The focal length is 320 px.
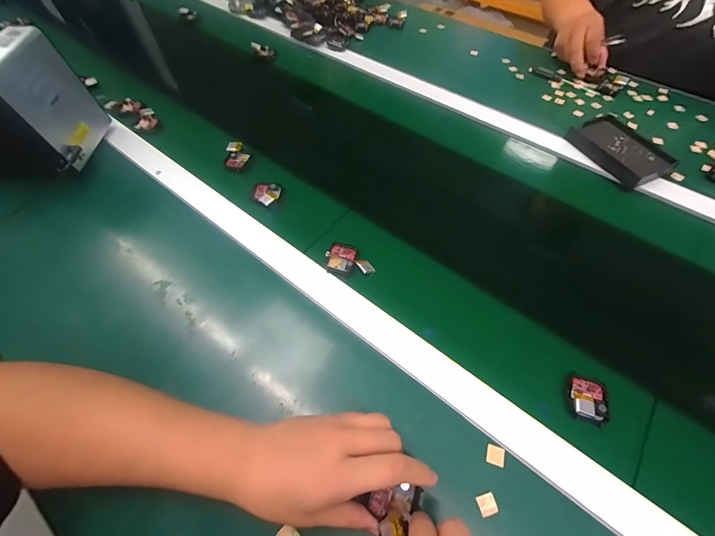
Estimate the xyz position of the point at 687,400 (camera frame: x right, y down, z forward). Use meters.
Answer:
(0.748, 0.301, 0.721)

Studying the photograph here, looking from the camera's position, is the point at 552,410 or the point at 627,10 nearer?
the point at 552,410

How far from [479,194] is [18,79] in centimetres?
104.8

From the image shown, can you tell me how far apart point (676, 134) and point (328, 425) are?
0.74 m

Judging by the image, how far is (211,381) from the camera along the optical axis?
339mm

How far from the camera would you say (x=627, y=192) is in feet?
1.59

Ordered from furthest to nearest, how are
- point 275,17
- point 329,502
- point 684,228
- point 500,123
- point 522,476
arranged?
1. point 275,17
2. point 500,123
3. point 684,228
4. point 522,476
5. point 329,502

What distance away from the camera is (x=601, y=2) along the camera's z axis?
682 millimetres

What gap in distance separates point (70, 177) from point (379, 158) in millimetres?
690

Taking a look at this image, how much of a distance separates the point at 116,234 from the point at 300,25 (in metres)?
0.57

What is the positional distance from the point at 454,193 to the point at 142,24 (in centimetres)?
114.1

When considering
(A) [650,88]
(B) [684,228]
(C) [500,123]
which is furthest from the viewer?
(A) [650,88]

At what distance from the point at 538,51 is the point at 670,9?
0.22 meters

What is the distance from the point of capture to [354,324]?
992 mm

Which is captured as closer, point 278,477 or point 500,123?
point 278,477

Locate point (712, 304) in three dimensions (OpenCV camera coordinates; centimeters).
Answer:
(79.2, 8.2, 70.9)

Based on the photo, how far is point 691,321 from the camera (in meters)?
0.74

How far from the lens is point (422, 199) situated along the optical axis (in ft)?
3.41

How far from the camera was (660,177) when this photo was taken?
0.50m

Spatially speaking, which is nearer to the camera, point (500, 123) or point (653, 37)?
point (500, 123)

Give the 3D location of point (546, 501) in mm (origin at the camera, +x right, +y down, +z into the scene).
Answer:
(196, 242, 329)

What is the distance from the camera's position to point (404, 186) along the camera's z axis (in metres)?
1.00

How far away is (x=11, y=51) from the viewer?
384 millimetres
